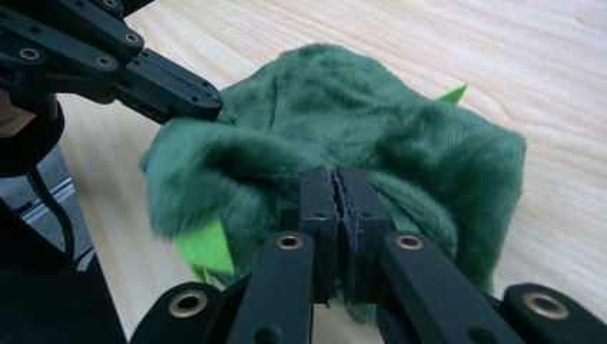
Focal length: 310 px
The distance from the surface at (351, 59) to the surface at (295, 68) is 0.032 m.
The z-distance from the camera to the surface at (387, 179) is 0.109 m.
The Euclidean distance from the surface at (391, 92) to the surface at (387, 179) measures 0.051 m.
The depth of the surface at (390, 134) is 0.117 m.
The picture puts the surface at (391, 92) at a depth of 0.140 m.
